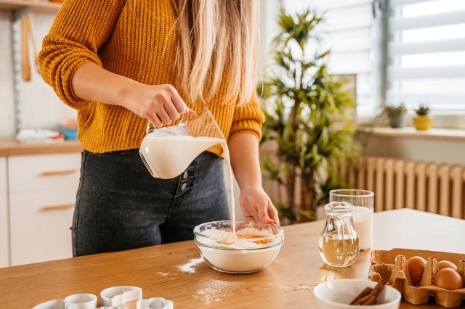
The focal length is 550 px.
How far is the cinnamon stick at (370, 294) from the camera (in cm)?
71.2
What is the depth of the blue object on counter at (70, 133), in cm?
315.2
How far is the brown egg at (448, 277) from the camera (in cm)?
85.4
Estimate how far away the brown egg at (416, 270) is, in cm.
90.3
